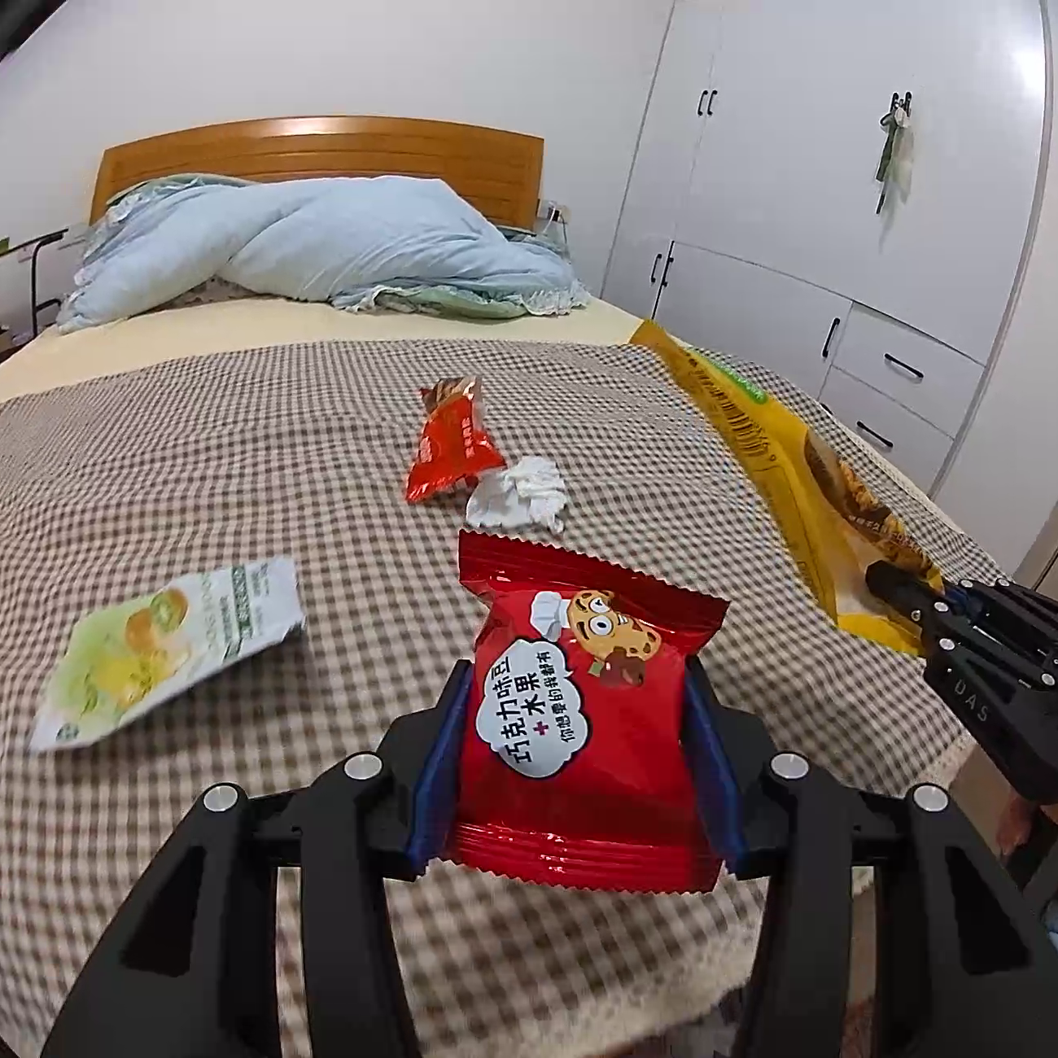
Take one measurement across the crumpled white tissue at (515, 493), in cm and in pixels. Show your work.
Physical size ≈ 7.5 cm
Edges: (473, 491), (569, 496)
Apparent size = √((569 − 473)² + (496 − 491)²) = 96 px
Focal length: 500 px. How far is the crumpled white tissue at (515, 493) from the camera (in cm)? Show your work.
Distance from the camera = focal length × physical size ÷ apparent size = 500 × 7.5 ÷ 96 = 39.1 cm
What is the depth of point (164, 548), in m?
0.274
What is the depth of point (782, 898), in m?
0.047
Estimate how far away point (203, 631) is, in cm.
22.9
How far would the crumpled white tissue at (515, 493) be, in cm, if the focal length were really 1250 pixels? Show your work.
Distance from the camera = focal length × physical size ÷ apparent size = 1250 × 7.5 ÷ 96 = 97.7 cm
